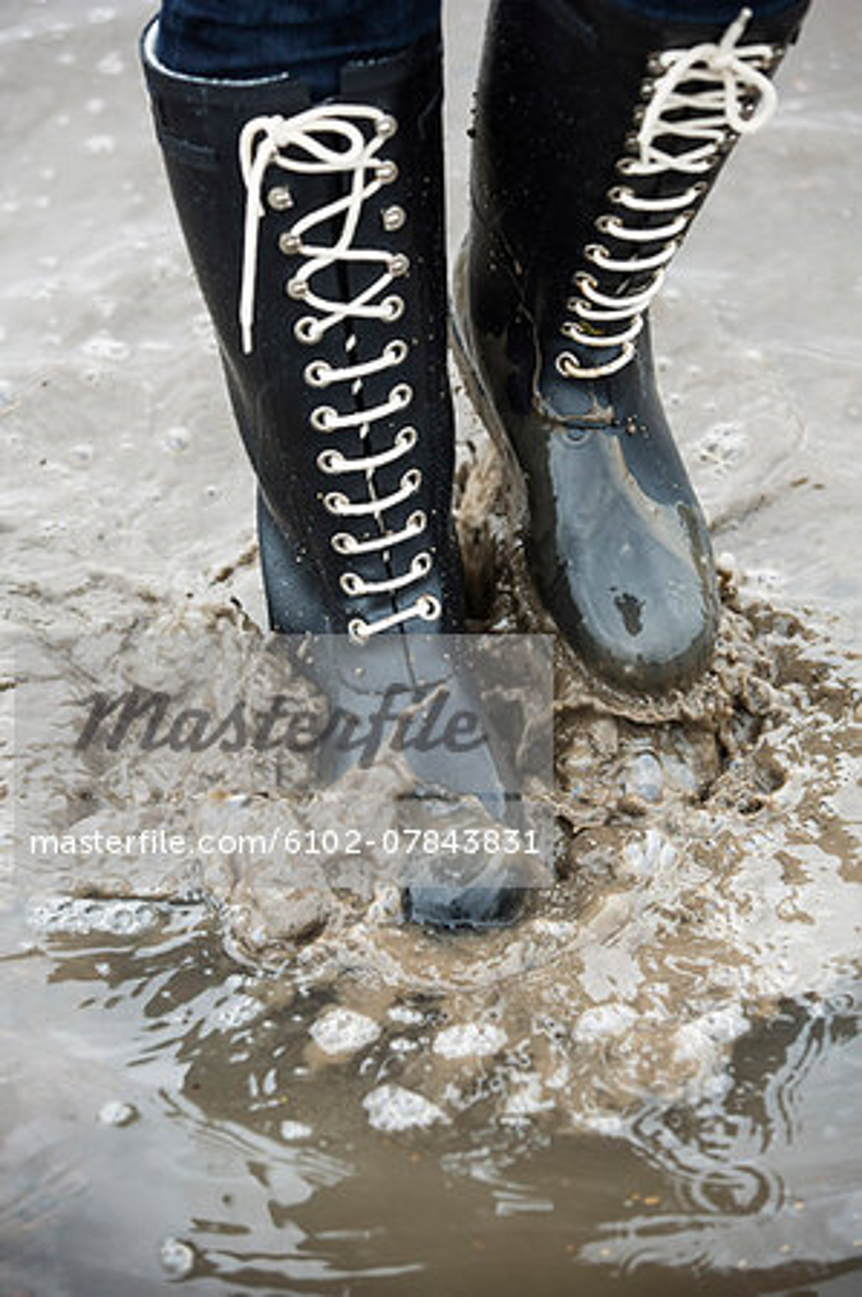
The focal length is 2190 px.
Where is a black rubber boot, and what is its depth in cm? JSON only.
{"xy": [341, 390], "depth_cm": 101.2}
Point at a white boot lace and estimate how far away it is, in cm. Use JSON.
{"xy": [367, 174], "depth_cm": 95.4}
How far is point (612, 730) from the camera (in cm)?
115.1
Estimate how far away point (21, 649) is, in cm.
123.3
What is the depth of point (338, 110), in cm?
92.9
